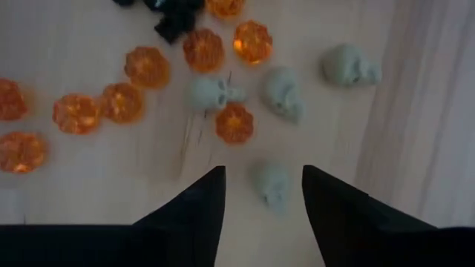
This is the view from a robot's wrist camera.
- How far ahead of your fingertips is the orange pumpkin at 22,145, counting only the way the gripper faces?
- Approx. 2.8 centimetres.
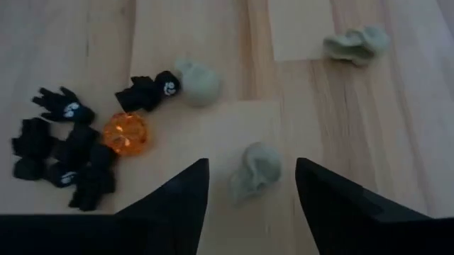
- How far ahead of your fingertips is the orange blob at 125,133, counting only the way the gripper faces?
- Approx. 1.9 centimetres.
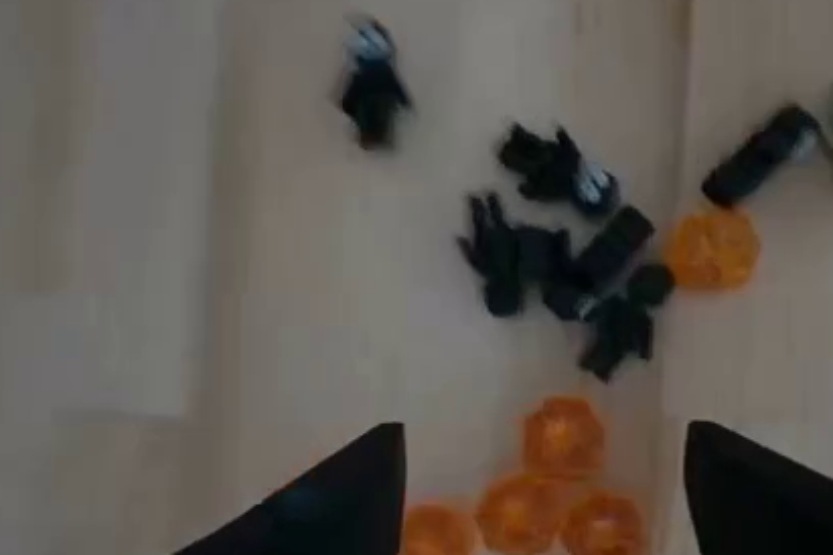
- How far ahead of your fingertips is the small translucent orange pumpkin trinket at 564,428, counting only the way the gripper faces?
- Approx. 6.7 centimetres.
